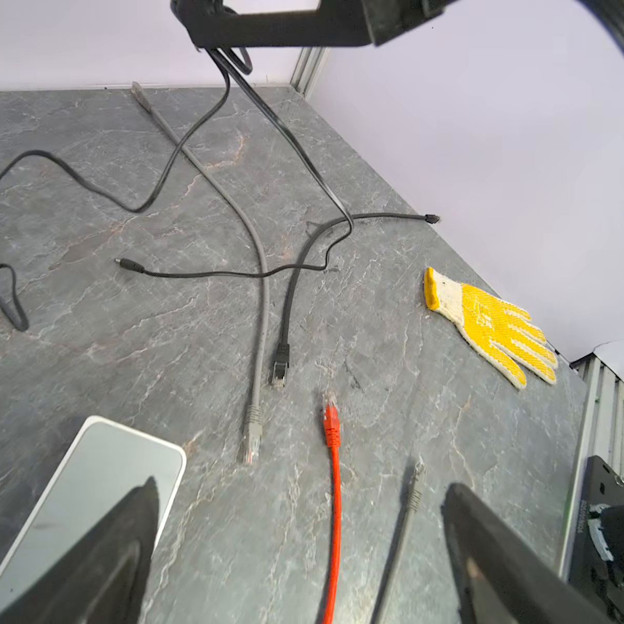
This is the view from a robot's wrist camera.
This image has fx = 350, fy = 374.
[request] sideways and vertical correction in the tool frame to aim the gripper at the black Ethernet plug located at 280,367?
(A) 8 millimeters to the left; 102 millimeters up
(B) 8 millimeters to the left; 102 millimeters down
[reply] B
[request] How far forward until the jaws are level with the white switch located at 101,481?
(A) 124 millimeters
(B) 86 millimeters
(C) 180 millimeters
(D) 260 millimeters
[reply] B
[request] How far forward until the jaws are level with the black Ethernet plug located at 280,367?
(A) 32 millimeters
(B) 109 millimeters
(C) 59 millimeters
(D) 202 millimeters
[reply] D
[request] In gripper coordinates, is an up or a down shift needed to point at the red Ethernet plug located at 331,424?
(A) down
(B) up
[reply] A
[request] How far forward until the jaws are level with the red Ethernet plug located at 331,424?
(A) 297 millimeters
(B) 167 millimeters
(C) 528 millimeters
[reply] B
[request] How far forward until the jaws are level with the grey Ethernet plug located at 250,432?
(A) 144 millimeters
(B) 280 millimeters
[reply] A
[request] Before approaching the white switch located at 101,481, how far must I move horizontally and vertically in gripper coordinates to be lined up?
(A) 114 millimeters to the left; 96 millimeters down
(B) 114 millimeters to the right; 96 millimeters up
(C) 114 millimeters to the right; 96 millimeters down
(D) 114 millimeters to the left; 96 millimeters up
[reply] A
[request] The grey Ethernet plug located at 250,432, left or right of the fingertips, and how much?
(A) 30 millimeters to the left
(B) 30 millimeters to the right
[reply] A
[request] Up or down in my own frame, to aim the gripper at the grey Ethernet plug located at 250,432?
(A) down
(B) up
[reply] A
